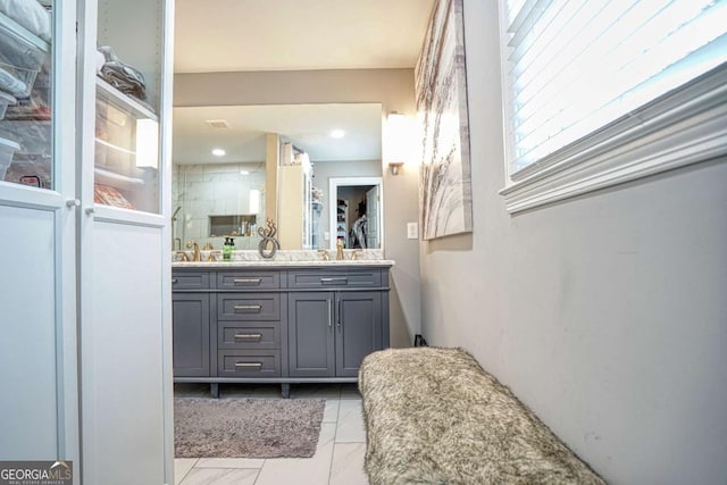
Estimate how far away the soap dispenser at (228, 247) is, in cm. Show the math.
Edge pixels: (229, 237), (225, 261)
True size ≈ 20.2 cm
Apparent size = √((229 − 225)² + (261 − 237)²) = 24 px
Focal length ≈ 320 px
Depth = focal length × true size / apparent size = 320 × 20.2 / 24 = 269.3 cm
